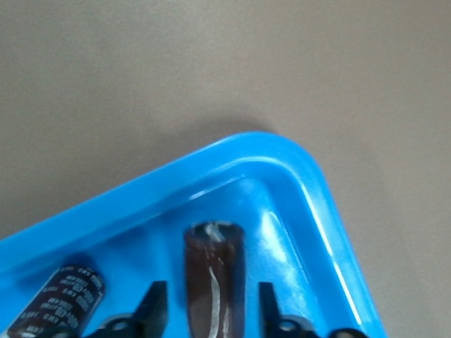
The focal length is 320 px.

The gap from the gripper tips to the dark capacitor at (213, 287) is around 0.034 metres.
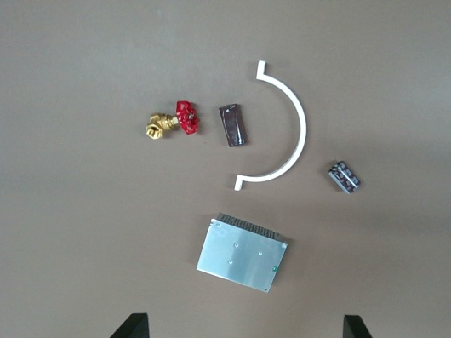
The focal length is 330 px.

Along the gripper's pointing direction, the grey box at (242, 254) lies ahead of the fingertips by 0.383 metres.
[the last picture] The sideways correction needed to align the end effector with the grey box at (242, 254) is 0.030 metres to the left.
